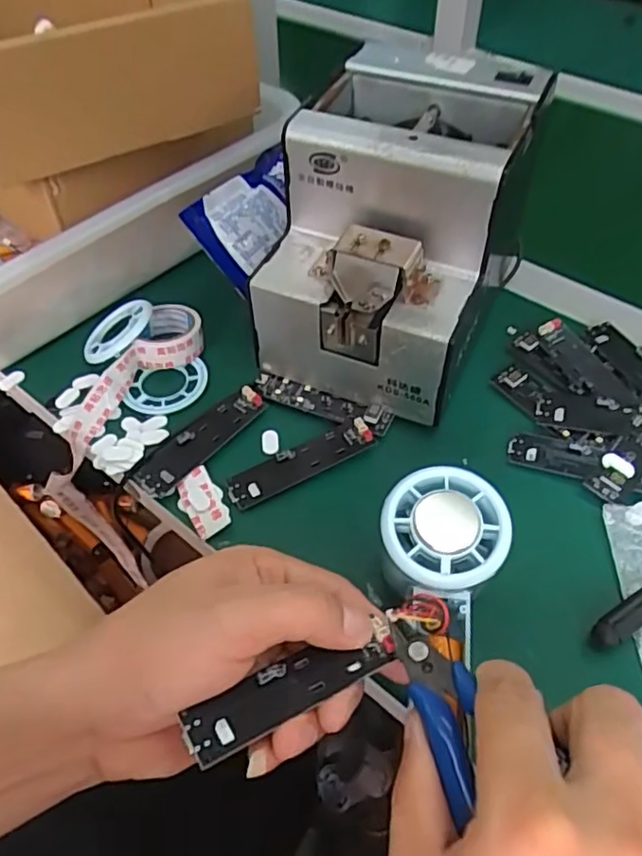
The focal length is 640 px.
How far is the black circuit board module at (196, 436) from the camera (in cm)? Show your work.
Edges: (142, 490), (255, 390)
Real size ≈ 9.3 cm
Size in pixels = √((255 - 142)² + (490 - 390)²) = 151 px
Depth = focal length × real size / size in pixels = 640 × 9.3 / 151 = 39.4 cm
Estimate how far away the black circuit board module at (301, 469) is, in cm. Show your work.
Edges: (229, 499), (370, 427)
Real size ≈ 9.5 cm
Size in pixels = √((370 - 229)² + (499 - 427)²) = 158 px
Depth = focal length × real size / size in pixels = 640 × 9.5 / 158 = 38.5 cm
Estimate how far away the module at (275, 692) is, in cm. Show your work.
Edges: (186, 745), (389, 631)
Real size ≈ 9.3 cm
Size in pixels = √((389 - 186)² + (745 - 631)²) = 233 px
Depth = focal length × real size / size in pixels = 640 × 9.3 / 233 = 25.5 cm
